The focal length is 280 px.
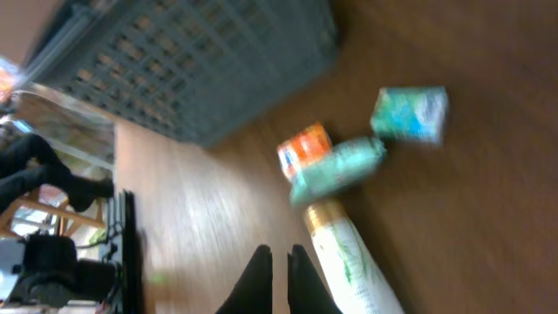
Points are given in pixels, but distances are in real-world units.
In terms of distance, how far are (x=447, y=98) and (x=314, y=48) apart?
0.197 metres

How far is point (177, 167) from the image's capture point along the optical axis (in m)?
0.578

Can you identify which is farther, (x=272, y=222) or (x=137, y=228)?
(x=137, y=228)

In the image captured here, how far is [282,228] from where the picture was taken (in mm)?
382

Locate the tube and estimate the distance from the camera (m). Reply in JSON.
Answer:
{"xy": [354, 261], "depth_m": 0.275}

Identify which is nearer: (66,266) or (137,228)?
(66,266)

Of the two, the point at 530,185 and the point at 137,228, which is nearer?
the point at 530,185

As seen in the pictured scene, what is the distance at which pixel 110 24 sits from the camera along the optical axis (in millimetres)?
312

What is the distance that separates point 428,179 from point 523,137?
0.314 ft

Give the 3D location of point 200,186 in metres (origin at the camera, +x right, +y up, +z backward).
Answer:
(-0.137, -0.055, -0.512)

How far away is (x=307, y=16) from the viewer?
1.246 feet

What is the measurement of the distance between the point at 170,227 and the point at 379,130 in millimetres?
390

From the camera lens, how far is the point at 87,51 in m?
0.328

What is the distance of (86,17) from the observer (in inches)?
11.68

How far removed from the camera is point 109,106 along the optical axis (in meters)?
0.398

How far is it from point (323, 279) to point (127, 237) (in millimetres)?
402

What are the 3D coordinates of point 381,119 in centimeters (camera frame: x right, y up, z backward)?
(12.9, 4.5, -34.6)

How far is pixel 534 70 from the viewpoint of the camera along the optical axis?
302 millimetres
